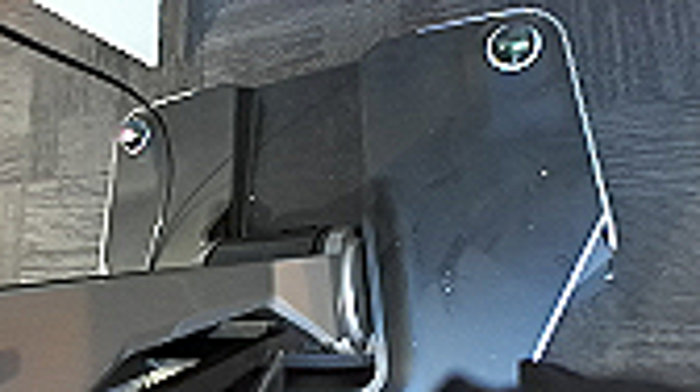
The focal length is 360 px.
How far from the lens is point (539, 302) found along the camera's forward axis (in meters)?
0.355

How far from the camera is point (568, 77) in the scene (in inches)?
14.77

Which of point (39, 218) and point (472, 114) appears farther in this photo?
point (39, 218)

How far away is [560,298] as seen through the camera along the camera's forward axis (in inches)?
13.77

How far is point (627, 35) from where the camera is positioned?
61.6 centimetres

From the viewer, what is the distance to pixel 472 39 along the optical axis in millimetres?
417

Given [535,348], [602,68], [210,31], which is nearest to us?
[535,348]

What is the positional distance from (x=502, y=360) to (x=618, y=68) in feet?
1.844

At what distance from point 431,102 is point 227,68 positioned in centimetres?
60.0

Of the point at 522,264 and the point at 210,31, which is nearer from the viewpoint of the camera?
the point at 522,264

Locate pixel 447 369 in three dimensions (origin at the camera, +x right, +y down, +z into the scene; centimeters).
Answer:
(10.8, 17.0, 36.3)

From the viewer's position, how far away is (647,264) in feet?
1.926

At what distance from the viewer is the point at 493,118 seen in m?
0.391

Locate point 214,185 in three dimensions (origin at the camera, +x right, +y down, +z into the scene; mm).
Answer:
(-172, -19, 497)

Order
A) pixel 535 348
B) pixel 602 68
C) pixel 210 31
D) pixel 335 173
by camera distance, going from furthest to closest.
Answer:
1. pixel 210 31
2. pixel 602 68
3. pixel 335 173
4. pixel 535 348

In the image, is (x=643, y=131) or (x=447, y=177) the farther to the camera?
(x=643, y=131)

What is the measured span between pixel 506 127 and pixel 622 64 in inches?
16.27

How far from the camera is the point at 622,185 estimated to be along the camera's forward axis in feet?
1.984

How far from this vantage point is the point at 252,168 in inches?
20.28

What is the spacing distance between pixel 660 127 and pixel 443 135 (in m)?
0.457

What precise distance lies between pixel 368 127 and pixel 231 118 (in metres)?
0.205

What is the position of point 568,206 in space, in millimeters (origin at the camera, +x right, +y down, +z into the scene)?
(224, 7, 355)

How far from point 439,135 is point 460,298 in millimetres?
177
